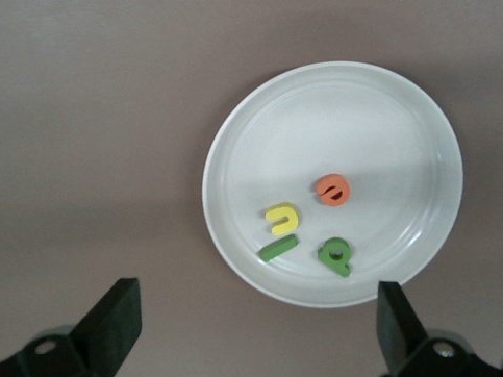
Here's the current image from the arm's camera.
would the beige plate @ x=227, y=143 be more than 0.3m across
(yes/no)
no
I'd like the distance from the camera to the beige plate @ x=227, y=143.
0.297m
